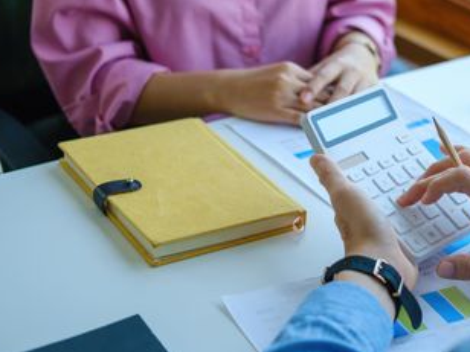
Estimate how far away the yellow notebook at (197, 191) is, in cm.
111.0
